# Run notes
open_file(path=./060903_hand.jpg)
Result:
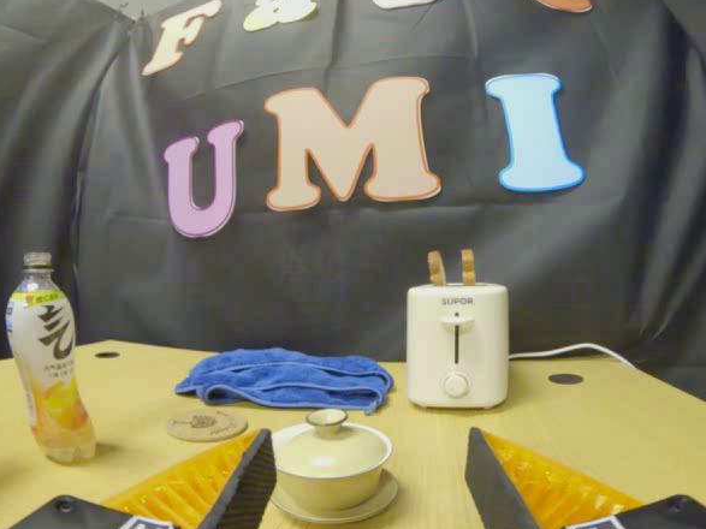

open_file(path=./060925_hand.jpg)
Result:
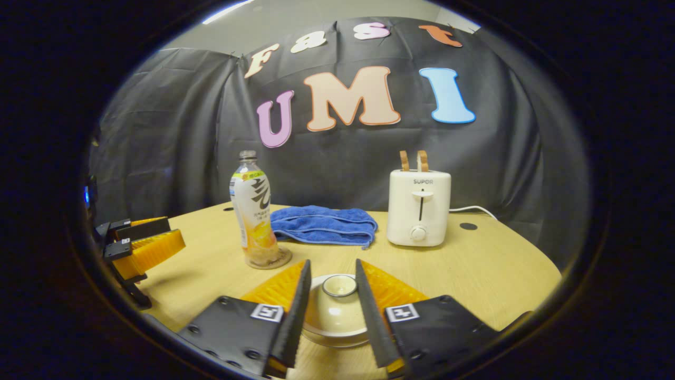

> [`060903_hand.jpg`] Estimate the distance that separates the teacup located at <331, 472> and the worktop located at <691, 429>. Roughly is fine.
Just about 37cm.
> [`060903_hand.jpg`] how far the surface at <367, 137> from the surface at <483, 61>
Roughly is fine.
35cm or so.
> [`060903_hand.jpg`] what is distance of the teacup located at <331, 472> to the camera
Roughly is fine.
About 20cm from the camera.
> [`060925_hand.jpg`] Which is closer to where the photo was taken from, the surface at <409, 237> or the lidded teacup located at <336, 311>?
The lidded teacup located at <336, 311>, I think.
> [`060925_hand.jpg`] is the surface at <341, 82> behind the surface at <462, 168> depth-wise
Yes.
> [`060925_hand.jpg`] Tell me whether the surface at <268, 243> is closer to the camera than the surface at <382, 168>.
Yes.
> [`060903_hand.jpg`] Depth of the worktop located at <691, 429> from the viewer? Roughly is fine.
I'd estimate 25cm.
